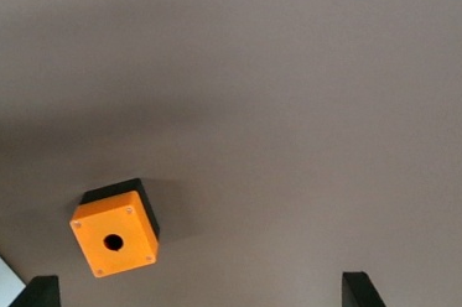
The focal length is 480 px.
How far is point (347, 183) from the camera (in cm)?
58.5
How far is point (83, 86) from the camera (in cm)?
52.7
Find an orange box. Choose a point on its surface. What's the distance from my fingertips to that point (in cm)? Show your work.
Where the fingertips would meet: pixel (201, 281), depth: about 16.4 cm
Orange box: pixel (113, 222), depth: about 51.3 cm
Forward = object depth - fingertip depth = 51.3 - 16.4 = 34.9 cm
Right of the fingertips: about -11.8 cm
Down from the fingertips: about 6.4 cm
Total distance = sqrt(forward^2 + right^2 + down^2) = sqrt(34.9^2 + (-11.8)^2 + 6.4^2) = 37.4 cm
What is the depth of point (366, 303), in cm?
12.6
